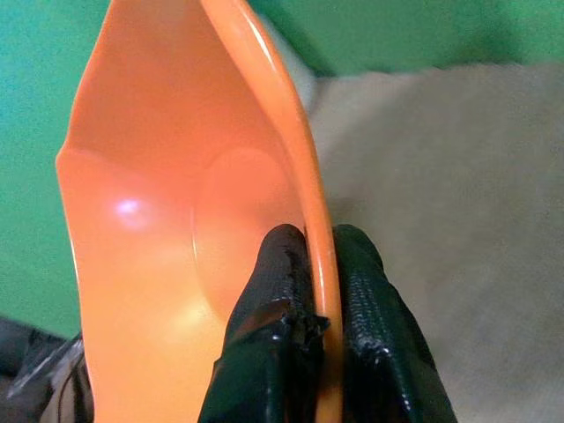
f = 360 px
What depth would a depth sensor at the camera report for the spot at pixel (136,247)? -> 19cm
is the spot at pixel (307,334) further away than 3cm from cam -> yes
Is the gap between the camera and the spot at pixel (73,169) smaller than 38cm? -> yes
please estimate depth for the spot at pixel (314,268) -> 7cm
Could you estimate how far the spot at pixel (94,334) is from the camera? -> 19cm
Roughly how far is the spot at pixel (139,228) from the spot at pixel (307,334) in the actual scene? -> 15cm
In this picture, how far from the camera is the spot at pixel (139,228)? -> 19cm
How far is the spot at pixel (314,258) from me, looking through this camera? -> 7cm
